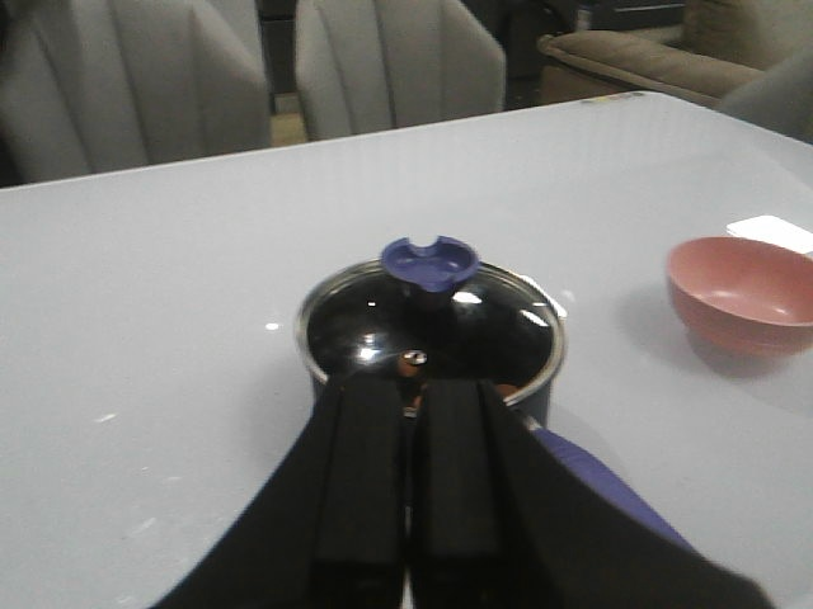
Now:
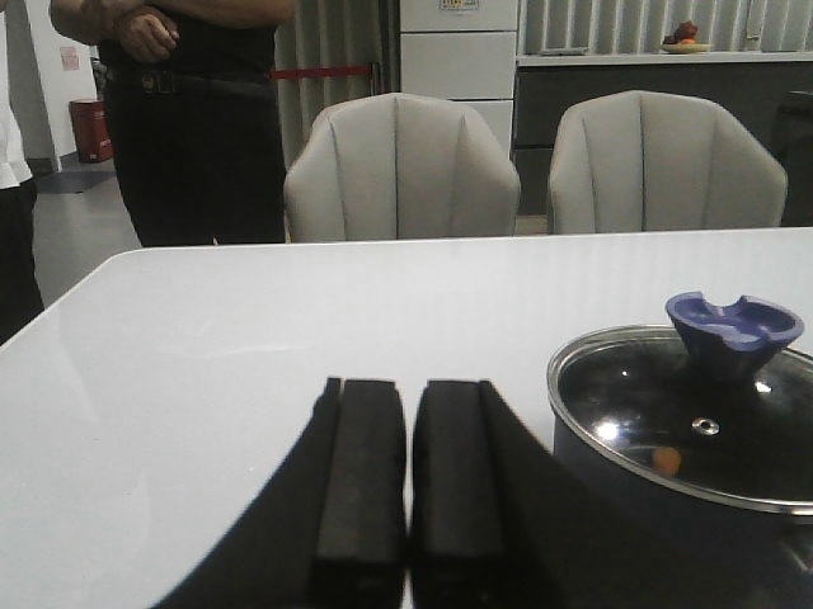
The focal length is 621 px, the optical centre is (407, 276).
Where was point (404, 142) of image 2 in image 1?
[131, 43]
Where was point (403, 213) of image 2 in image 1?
[148, 123]
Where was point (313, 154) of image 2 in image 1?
[22, 69]
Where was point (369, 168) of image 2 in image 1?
[94, 76]
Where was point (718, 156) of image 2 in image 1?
[447, 37]
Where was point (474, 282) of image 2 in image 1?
[232, 210]
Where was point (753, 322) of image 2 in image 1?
[447, 260]
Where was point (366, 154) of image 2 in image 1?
[87, 60]
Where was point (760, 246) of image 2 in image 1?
[481, 133]
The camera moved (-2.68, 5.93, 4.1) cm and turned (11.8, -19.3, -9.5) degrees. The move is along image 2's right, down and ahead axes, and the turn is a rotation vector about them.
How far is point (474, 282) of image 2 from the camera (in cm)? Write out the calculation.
Match in image 1: (232, 210)
Lens distortion: small
Without the rotation = (232, 210) rotated by (-11.8, 19.3, 9.5) degrees = (448, 329)
Disparity in y = 329 − 282 = 47 px
Pixels from centre = 329 − 276 = 53 px
Depth = (focal length × move down − pixels from centre × move ahead) ÷ disparity = (621 × 5.93 − 53 × 4.1) ÷ 47 = (3682.53 − 217.3) ÷ 47 = 3465.23 ÷ 47 = 73.7 cm
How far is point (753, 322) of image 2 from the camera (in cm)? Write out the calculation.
Match in image 1: (447, 260)
Lens distortion: small
Without the rotation = (447, 260) rotated by (-11.8, 19.3, 9.5) degrees = (664, 420)
Disparity in y = 420 − 322 = 98 px
Pixels from centre = 420 − 276 = 144 px
Depth = (focal length × move down − pixels from centre × move ahead) ÷ disparity = (621 × 5.93 − 144 × 4.1) ÷ 98 = (3682.53 − 590.4) ÷ 98 = 3092.13 ÷ 98 = 31.6 cm
